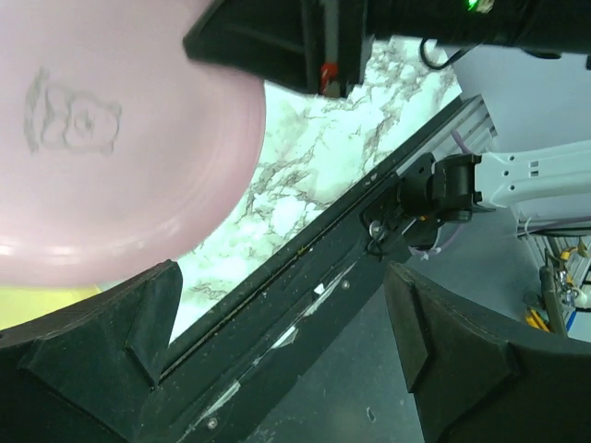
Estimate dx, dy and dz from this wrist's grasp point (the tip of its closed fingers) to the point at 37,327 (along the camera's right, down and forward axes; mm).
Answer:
(-52, 4, -68)

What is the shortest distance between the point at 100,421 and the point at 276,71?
16.4 cm

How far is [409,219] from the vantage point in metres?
0.585

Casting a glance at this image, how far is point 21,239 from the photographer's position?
7.80 inches

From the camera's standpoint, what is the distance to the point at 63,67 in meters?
0.178

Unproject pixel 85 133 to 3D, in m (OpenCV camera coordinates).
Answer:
(-0.118, -0.051, 0.198)

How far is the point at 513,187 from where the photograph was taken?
0.420 m

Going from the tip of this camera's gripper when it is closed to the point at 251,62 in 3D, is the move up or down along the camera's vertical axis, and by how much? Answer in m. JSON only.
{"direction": "up", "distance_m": 0.104}

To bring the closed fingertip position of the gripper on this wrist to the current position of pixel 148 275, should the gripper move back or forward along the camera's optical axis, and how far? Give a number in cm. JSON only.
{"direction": "back", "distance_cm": 2.7}

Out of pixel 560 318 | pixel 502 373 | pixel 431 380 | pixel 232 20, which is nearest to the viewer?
pixel 502 373

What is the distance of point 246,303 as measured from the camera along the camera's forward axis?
43.8 cm

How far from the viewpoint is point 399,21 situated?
142 millimetres

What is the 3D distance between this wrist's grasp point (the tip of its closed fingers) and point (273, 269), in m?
0.315

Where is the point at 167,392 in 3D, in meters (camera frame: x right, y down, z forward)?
(-0.140, 0.178, 0.383)

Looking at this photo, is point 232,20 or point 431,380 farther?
point 232,20

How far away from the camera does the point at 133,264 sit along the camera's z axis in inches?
9.22

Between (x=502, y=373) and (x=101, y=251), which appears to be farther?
(x=101, y=251)

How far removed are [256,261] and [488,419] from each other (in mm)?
382

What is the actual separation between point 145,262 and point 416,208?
42.2 centimetres

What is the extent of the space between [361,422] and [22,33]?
55.6cm

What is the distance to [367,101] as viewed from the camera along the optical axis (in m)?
0.558

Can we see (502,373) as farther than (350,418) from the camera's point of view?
No

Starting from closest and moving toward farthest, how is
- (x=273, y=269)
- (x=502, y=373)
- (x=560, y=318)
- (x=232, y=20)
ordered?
(x=502, y=373) < (x=232, y=20) < (x=273, y=269) < (x=560, y=318)

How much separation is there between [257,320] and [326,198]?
0.189 m

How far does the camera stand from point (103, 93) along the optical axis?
7.59 inches

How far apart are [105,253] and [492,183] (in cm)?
41.5

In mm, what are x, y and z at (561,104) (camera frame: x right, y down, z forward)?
(462, -213, 627)
